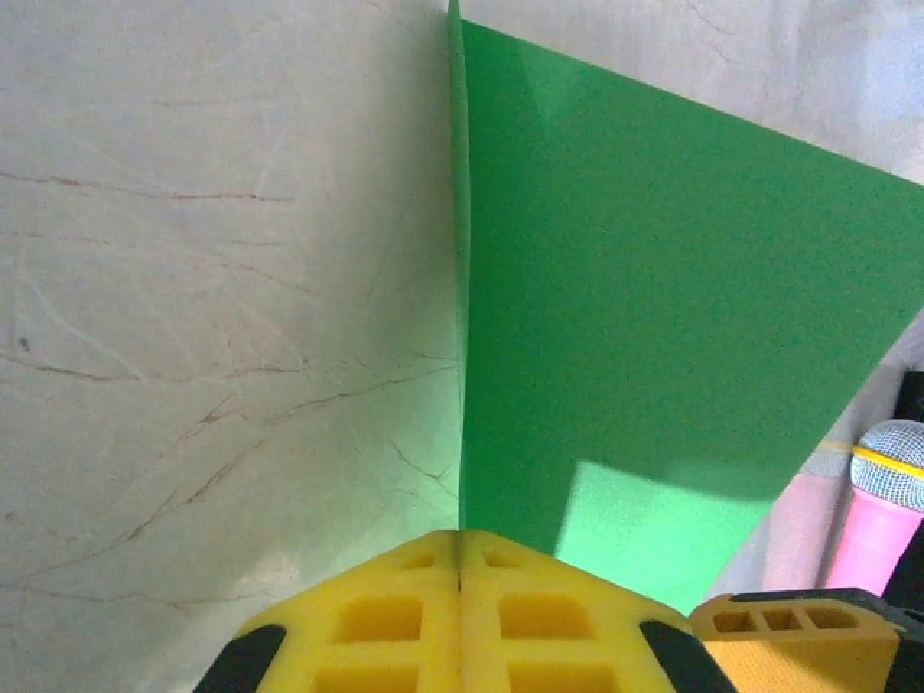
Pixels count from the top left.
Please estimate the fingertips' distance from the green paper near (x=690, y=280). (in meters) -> 0.068m
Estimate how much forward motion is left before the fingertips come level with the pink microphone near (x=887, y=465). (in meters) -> 0.198m
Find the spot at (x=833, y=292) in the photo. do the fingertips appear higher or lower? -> lower
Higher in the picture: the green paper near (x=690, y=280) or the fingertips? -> the green paper near (x=690, y=280)
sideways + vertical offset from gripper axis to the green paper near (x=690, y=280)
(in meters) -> 0.045m right; 0.036m up
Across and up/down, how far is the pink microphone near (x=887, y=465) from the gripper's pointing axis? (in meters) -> 0.256m right; 0.135m down
